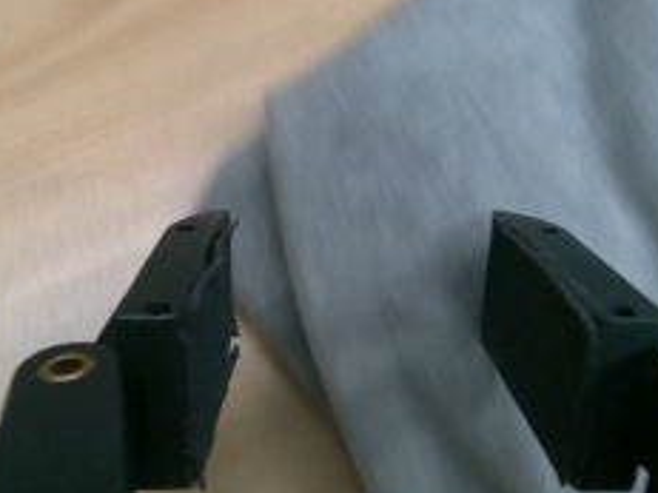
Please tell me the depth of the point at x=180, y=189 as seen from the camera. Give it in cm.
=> It's roughly 14.2 cm from the lens.
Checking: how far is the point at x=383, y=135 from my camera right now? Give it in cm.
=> Maybe 12.3 cm.
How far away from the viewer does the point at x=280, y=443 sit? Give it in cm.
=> Depth: 12.4 cm.
